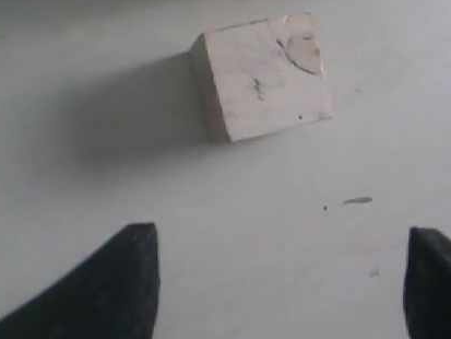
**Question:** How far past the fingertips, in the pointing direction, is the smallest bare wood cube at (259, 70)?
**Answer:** 7.8 centimetres

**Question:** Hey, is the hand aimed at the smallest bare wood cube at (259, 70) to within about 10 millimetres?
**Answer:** no

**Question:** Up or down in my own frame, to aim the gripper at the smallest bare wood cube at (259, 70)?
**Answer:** up

